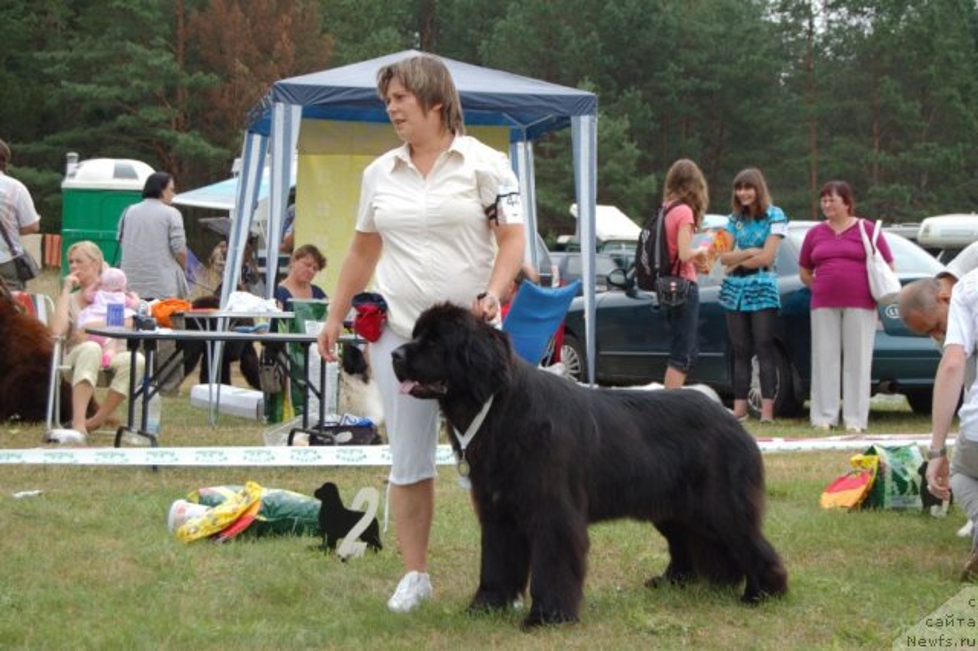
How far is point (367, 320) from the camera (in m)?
4.465
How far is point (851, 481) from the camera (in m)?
6.559
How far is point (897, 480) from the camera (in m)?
6.438
